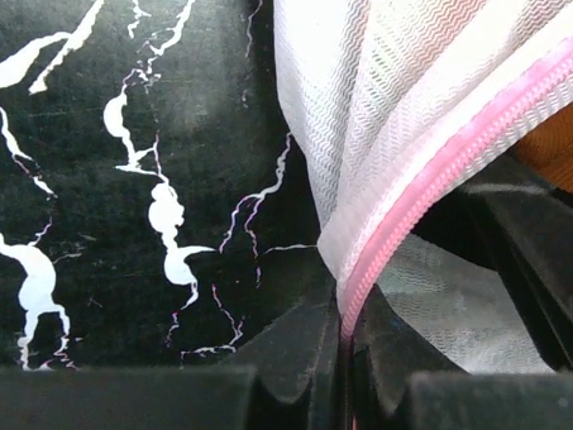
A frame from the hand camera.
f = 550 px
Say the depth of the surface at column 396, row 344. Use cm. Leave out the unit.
8.8
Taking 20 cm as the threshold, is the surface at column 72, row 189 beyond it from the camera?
No
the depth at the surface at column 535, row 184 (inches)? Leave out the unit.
4.1
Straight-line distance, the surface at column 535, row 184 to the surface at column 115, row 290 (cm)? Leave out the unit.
10.5
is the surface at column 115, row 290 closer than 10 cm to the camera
No
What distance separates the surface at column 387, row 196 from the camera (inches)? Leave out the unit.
3.8
